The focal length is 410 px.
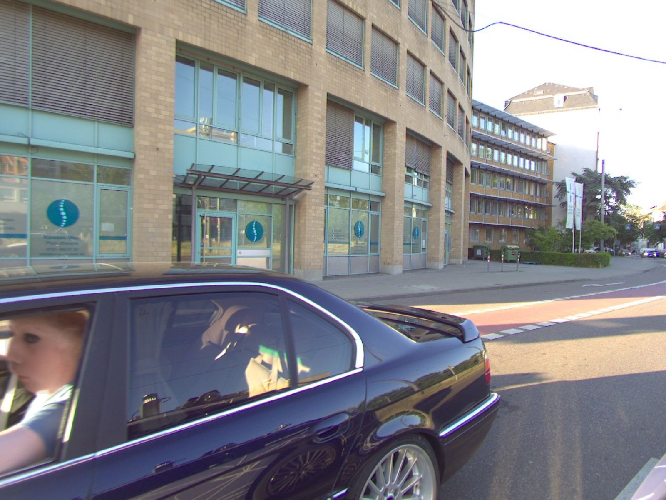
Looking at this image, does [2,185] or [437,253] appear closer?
[2,185]

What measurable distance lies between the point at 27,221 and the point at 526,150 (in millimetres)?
52783

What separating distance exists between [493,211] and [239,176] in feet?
135

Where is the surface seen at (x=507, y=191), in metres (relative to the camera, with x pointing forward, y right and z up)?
(49.08, 21.19, 6.87)

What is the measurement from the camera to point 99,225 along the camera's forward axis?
11.4 metres

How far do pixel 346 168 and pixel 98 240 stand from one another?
31.2ft

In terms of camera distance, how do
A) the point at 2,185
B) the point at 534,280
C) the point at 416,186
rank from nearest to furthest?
the point at 2,185 → the point at 534,280 → the point at 416,186

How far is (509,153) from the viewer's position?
50.2 m

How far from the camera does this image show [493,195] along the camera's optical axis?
45.9 metres

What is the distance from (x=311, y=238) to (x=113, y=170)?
6523 millimetres

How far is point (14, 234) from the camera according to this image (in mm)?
10391

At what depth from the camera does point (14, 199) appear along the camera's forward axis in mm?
10398

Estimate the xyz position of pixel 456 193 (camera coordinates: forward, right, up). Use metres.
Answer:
(28.16, 8.58, 3.77)

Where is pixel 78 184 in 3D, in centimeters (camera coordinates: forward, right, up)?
(1112, -667, 165)

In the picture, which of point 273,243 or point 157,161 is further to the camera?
point 273,243

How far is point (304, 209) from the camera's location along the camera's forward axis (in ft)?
48.9

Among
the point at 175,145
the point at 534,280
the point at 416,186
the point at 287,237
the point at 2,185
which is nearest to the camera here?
the point at 2,185

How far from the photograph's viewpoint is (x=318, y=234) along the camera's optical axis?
49.8 feet

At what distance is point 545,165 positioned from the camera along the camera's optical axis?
182 feet

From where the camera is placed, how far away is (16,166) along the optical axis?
12299 millimetres

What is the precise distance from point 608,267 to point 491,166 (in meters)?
19.3

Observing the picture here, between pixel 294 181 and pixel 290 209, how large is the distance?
1.01 metres
